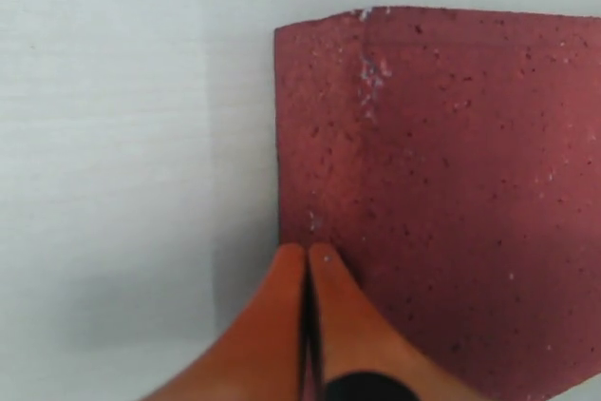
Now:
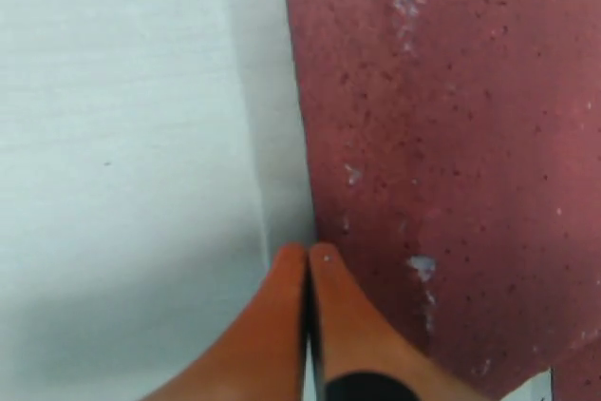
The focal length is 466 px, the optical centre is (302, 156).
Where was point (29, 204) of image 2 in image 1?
hidden
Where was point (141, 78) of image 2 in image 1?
hidden
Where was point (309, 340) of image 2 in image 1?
on the gripper
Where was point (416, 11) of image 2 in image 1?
moved
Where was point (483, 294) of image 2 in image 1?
out of view
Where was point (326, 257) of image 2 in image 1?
on the gripper
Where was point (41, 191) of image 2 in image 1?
hidden
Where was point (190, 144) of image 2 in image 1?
hidden
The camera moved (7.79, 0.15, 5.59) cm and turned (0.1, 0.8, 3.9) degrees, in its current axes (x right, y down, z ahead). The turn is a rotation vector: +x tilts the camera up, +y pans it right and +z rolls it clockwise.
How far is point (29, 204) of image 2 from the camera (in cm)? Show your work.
In image 1: hidden, so can't triangulate
Estimated depth: about 11.1 cm
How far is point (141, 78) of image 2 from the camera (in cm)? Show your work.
In image 1: hidden, so can't triangulate
Estimated depth: about 11.9 cm
